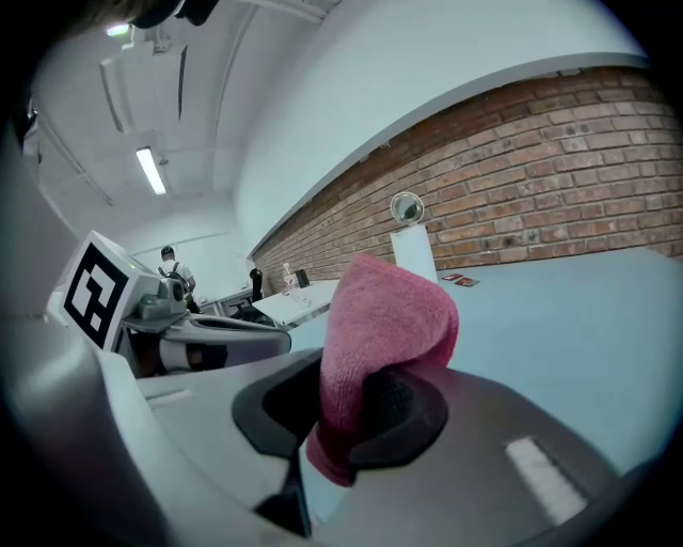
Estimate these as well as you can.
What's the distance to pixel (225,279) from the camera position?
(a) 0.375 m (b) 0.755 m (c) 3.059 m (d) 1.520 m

(c)

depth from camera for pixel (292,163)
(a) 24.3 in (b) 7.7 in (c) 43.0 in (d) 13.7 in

(c)

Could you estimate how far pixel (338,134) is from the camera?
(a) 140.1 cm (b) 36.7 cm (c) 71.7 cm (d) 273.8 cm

(c)

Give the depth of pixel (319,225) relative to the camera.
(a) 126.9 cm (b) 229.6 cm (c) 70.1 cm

(a)

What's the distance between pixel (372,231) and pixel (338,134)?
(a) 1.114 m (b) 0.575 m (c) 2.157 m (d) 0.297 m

(b)

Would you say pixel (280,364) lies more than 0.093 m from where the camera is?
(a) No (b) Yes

(a)

